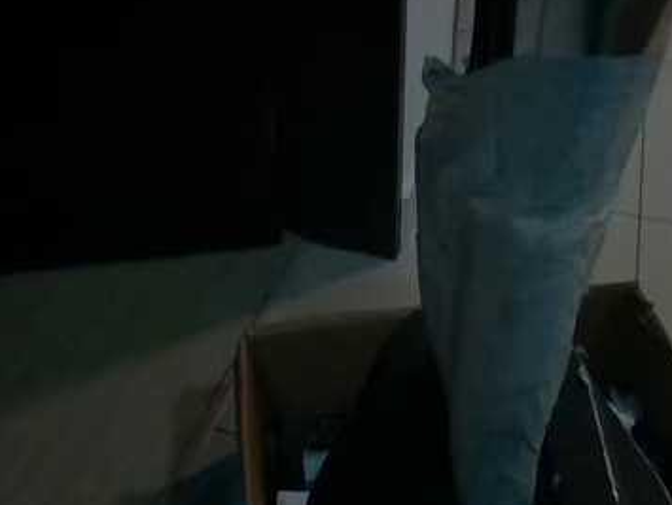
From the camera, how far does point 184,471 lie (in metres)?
0.915

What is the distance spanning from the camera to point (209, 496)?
0.891 meters

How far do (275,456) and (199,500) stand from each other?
0.118 m

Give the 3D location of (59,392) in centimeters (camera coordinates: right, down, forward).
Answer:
(-34.8, 17.9, 100.1)

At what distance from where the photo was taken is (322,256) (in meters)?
1.165

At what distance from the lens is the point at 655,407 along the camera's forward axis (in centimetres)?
80.6

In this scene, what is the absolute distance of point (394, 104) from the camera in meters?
0.969

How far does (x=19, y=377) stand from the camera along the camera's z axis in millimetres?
1021

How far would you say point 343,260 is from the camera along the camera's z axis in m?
1.159

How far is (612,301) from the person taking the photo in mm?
841

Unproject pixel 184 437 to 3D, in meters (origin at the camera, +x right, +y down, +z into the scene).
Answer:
(-0.183, 0.226, 0.943)

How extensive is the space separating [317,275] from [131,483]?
1.278ft

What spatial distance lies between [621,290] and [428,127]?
825 mm

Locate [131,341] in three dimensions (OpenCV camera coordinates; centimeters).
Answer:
(-27.4, 12.1, 105.6)

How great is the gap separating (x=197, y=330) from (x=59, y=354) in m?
0.179

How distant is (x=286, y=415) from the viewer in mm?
897
